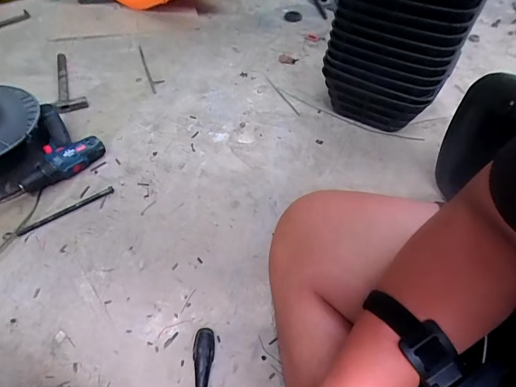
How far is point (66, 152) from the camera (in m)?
0.753
